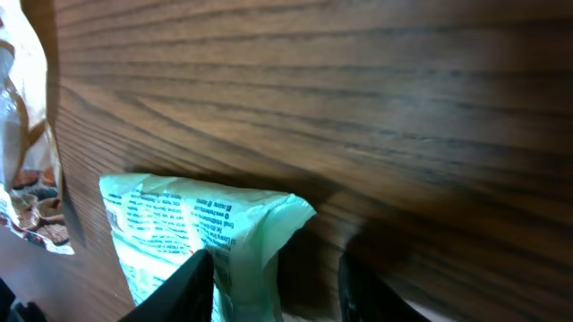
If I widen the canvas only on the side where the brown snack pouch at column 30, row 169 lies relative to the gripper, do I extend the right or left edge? left
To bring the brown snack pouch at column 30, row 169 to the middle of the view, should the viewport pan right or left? left
